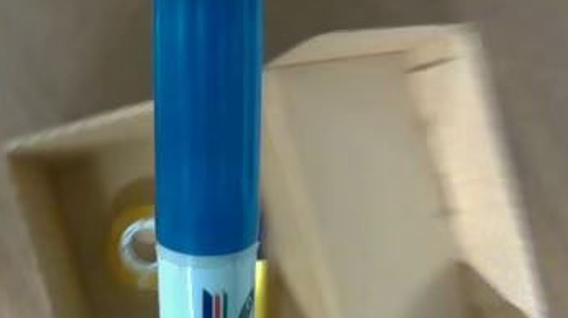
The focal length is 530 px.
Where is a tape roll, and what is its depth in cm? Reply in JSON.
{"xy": [130, 243], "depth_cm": 35.5}
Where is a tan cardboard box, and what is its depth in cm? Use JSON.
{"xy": [407, 304], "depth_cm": 30.8}
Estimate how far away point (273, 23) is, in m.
0.371
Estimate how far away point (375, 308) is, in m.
0.291
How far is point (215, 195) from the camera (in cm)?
7.4
